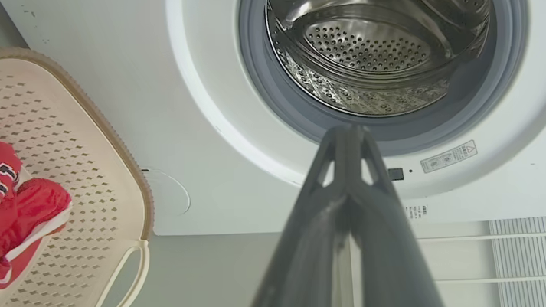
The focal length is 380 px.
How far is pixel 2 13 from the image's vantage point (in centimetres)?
54.6

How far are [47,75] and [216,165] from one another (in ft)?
0.795

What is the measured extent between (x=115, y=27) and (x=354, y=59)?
522 mm

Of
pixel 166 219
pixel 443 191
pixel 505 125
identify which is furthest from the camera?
pixel 166 219

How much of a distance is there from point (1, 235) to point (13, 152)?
0.317ft

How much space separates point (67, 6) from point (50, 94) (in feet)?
0.372

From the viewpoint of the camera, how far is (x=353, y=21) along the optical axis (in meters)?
0.799

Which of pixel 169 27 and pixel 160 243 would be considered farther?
pixel 160 243

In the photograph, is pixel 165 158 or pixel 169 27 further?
pixel 165 158

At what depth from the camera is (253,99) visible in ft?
1.747

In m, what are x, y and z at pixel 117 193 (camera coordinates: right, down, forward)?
(-0.207, 0.052, 0.571)

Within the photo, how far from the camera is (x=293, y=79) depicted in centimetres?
53.5

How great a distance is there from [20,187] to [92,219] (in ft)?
0.320

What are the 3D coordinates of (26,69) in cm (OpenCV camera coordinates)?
(-25.7, -9.0, 44.3)

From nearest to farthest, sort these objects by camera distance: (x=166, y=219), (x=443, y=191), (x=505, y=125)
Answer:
1. (x=505, y=125)
2. (x=443, y=191)
3. (x=166, y=219)

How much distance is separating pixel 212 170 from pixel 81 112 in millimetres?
194

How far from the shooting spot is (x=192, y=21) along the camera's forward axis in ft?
1.579

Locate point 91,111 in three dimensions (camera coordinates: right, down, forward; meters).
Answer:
(-0.212, -0.052, 0.495)

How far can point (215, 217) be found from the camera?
68.9 cm

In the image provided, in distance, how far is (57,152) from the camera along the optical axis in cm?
54.5

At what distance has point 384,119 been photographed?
1.771ft

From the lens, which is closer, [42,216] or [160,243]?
[42,216]

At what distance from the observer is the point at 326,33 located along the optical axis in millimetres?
837
